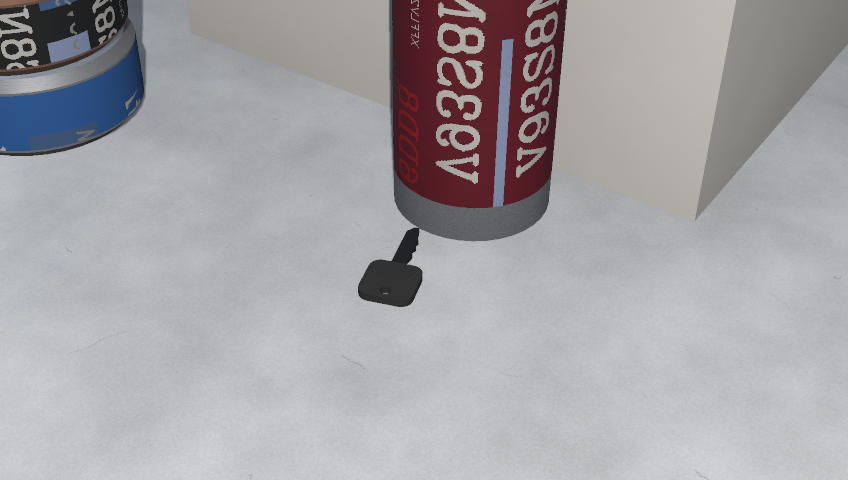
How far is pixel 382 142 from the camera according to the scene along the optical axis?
475 mm

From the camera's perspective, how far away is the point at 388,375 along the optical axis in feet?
1.200

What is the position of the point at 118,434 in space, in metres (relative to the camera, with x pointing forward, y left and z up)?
(0.345, 0.091, -0.058)

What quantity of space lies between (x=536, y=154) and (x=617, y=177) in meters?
0.049

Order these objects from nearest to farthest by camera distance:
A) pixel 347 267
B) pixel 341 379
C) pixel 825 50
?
pixel 341 379 < pixel 347 267 < pixel 825 50

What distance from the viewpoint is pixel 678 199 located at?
1.418 feet

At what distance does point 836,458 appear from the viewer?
0.340 metres

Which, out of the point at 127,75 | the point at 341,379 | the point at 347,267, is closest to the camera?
the point at 341,379

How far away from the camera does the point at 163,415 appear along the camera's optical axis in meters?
0.351

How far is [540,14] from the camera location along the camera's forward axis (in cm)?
37.4

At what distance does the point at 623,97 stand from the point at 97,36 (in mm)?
206

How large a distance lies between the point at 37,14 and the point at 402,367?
0.643 ft

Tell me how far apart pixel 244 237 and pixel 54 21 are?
0.111m

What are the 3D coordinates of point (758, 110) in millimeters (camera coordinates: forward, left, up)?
(453, -132, 51)

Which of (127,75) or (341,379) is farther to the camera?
(127,75)

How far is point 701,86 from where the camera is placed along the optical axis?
1.319 ft

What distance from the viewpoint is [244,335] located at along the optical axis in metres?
0.380

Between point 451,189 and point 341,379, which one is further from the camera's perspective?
point 451,189

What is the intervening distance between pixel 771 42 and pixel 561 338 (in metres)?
0.146

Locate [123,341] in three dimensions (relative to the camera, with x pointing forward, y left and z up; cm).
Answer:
(37.7, 9.8, -3.3)

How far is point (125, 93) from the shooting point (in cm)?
47.4

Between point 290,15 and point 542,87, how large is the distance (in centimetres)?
15.6
